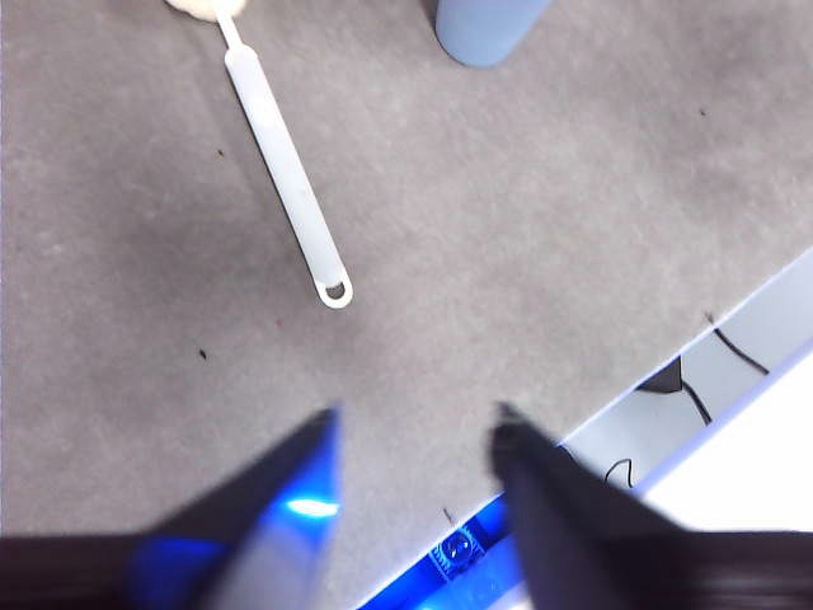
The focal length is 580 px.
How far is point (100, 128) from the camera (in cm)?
33.3
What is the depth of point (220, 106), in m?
0.354
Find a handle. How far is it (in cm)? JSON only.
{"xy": [281, 155], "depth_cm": 34.0}
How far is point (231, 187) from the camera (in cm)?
34.0
